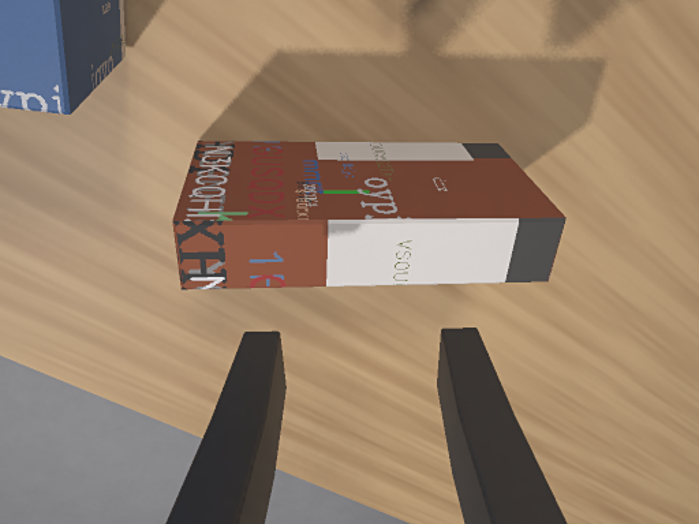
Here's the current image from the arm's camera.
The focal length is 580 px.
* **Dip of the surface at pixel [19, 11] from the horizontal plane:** 0°
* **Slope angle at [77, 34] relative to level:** 90°
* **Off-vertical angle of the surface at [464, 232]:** 90°
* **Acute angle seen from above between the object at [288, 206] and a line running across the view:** 3°
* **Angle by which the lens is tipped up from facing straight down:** 33°
